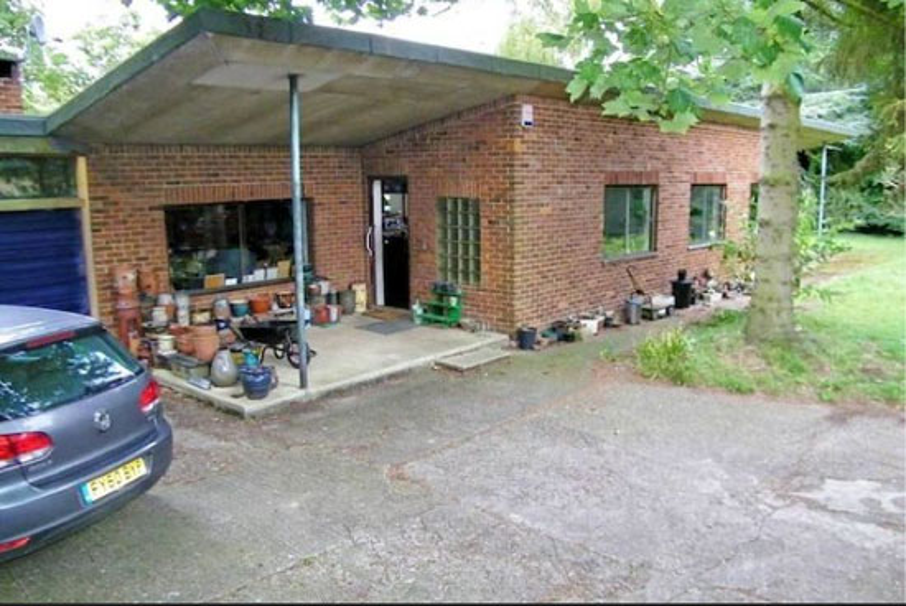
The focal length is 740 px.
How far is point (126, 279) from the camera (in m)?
8.81
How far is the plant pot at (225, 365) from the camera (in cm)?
780.9
